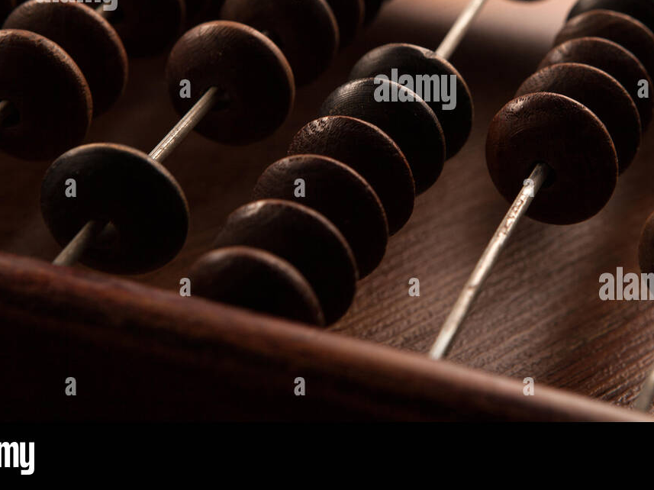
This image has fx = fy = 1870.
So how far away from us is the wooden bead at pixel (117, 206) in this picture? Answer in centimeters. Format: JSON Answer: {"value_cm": 31.4}
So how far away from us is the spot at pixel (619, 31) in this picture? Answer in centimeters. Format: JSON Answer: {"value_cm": 37.1}
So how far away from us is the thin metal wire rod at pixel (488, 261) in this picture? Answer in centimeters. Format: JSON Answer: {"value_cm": 30.8}
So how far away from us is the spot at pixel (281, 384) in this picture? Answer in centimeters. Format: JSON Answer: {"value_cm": 27.1}
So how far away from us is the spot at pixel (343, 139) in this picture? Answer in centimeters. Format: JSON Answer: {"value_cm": 32.6}
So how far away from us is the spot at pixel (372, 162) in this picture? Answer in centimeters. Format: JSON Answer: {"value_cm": 32.6}
